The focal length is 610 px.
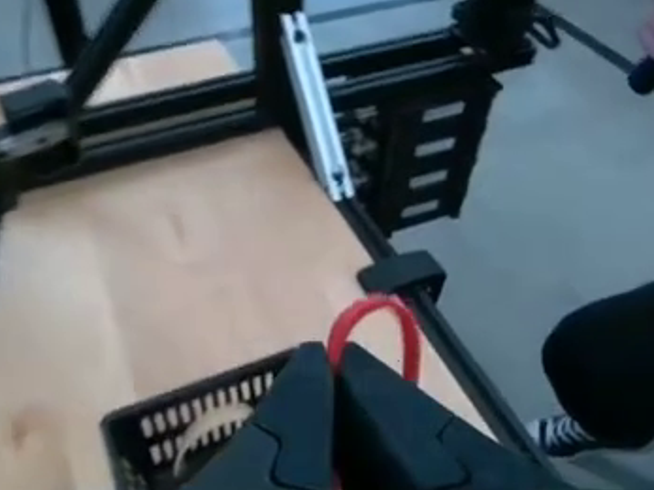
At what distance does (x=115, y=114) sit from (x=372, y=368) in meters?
0.491

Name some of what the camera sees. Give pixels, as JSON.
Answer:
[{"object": "rubber band", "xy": [376, 328]}]

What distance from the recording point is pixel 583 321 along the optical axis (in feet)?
2.484

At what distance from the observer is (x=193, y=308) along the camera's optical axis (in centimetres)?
40.9

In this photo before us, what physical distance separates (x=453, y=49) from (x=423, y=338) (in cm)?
34.6

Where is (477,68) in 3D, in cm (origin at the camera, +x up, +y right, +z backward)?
(17.0, 14.3, -60.9)

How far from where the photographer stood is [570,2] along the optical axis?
8.304 feet

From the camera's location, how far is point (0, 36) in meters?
1.961

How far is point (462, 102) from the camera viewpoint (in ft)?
2.037

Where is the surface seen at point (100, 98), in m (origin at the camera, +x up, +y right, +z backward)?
(0.141, -0.219, -0.573)

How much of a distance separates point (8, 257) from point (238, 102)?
0.241m

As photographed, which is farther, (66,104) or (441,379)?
(441,379)

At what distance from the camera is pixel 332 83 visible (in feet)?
1.885

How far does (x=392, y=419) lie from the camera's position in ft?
0.247

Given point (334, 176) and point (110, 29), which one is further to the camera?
point (334, 176)

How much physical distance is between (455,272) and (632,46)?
1374 mm

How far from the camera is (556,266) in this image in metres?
1.524

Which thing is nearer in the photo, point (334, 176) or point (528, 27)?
point (334, 176)
